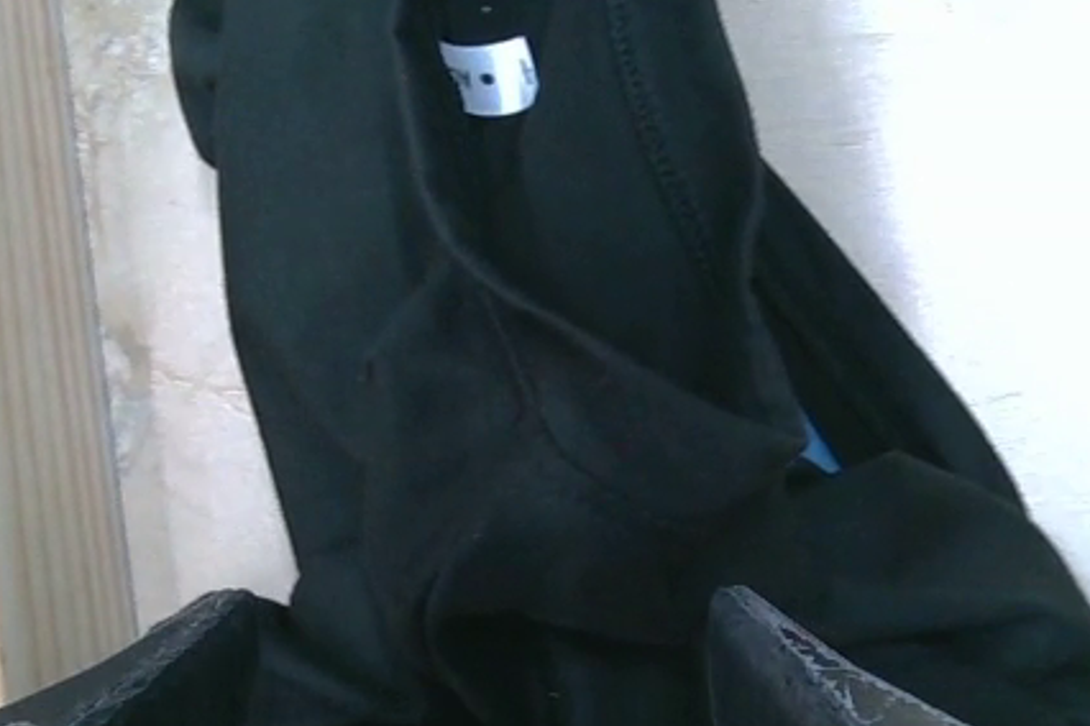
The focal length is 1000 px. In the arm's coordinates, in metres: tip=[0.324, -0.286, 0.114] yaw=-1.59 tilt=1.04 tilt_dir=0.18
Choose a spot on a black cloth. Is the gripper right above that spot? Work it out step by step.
Black cloth: at (538, 338)
Where the gripper would land: (506, 618)
Offset right in the picture ≈ 0.007 m
Offset up in the picture ≈ 0.044 m
Picture right, in the arm's axes = (cos(yaw), sin(yaw)) = (cos(-1.59), sin(-1.59)) = (-0.019, -1.000)
Picture up, in the arm's axes = (-sin(yaw), cos(yaw)) = (1.000, -0.019)
Move = offset right × picture right + offset up × picture up = 0.007 × (-0.019, -1.000) + 0.044 × (1.000, -0.019) = (0.044, -0.008) m
New position = tip + move = (0.324, -0.286) + (0.044, -0.008) = (0.368, -0.294) m
Distance to move = √(0.044² + (-0.008)²) = 0.045 m
Lined up (within 0.02 m)? 0.045 ≥ 0.02, so no
